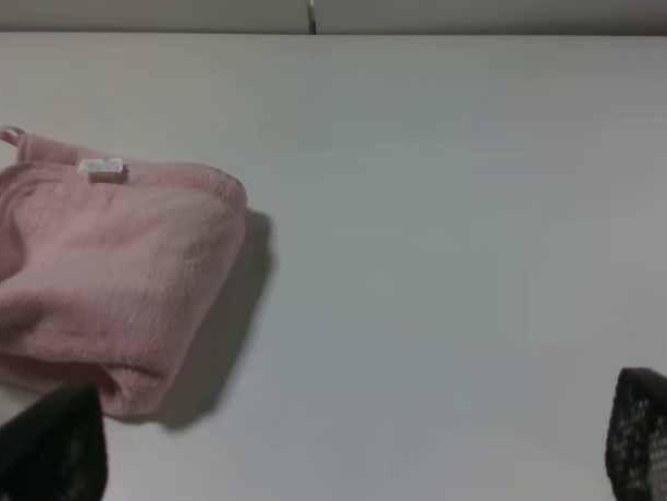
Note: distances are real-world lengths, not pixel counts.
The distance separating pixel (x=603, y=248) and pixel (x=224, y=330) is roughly 27.9 cm.
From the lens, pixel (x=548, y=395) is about 41.0 cm away.
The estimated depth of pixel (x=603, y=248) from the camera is 48.8 cm.
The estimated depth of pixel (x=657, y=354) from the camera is 42.7 cm.
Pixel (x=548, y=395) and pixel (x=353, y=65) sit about 38.3 cm from each other.
